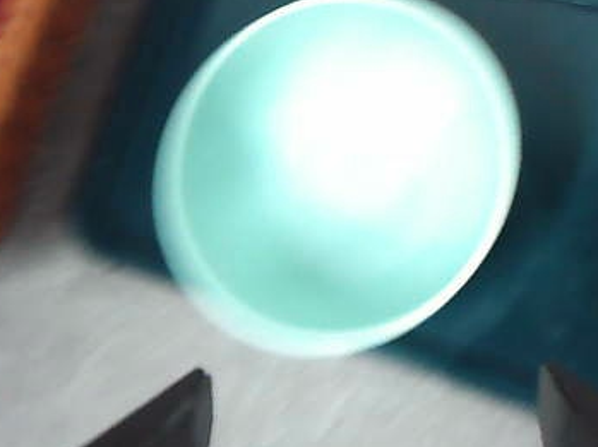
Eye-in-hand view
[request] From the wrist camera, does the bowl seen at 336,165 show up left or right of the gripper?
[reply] Left
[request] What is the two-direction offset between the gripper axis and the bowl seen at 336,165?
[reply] 15 millimeters to the left, 26 millimeters down
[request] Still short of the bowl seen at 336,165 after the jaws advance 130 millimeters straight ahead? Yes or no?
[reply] Yes
